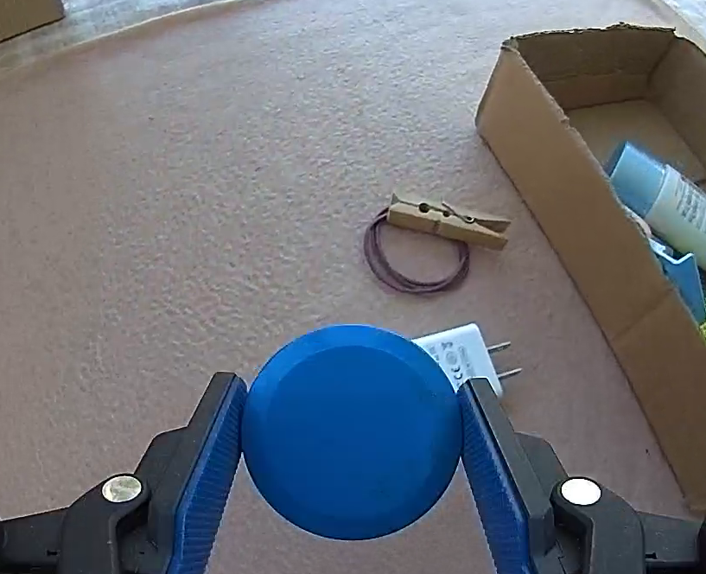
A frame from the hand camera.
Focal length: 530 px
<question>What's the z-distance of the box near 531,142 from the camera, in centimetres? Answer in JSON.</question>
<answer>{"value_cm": 25.2}</answer>
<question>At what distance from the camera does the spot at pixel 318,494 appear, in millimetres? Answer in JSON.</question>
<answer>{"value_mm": 108}</answer>
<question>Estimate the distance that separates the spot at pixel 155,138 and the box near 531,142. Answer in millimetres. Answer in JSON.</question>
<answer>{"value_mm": 201}</answer>
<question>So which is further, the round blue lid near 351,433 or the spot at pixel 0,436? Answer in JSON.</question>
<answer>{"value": "spot at pixel 0,436"}</answer>
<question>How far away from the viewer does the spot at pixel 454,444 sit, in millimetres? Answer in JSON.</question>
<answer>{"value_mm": 113}</answer>
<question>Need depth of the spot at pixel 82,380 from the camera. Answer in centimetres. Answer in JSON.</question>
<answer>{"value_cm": 20.7}</answer>
